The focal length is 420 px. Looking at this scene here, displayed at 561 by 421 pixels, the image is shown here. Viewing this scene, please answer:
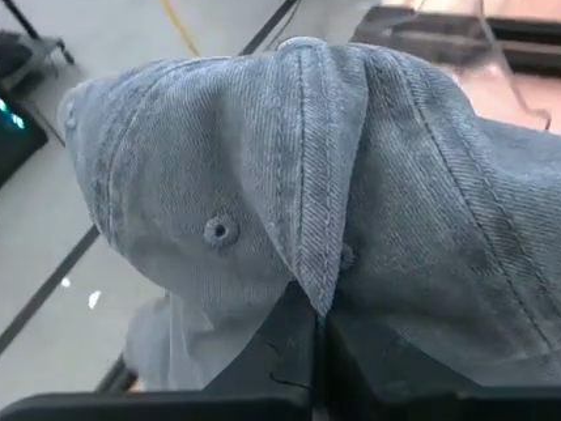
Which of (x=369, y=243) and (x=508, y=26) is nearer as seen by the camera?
(x=369, y=243)

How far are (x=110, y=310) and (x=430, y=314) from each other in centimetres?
158.5

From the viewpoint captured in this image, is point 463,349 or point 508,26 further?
point 508,26

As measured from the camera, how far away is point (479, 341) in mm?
103

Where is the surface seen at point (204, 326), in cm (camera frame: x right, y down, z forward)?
(-2.3, 3.5, 12.5)

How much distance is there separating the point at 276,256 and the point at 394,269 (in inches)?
1.12

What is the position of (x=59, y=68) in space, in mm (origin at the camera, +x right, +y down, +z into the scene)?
(-1407, -902, 2658)

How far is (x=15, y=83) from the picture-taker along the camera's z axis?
2458 millimetres

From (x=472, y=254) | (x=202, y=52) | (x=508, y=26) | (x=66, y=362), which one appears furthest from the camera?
(x=202, y=52)

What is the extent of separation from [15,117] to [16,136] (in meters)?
0.098

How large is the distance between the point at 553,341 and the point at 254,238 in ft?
0.245

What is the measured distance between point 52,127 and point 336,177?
259.8 cm

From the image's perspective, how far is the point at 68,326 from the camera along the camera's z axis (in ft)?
4.992

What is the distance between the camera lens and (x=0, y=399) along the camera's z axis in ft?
4.681

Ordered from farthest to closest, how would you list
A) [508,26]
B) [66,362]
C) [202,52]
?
[202,52], [66,362], [508,26]

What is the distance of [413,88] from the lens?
0.104 m

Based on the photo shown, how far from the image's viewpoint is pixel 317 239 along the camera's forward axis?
93 millimetres

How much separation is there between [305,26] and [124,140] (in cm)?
227.3

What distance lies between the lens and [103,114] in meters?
0.121

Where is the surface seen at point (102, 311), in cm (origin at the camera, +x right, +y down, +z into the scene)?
(-65.1, 37.1, 151.3)

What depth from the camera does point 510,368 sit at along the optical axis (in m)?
0.103

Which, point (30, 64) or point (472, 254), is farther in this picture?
point (30, 64)

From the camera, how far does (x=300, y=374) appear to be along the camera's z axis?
6.1 cm
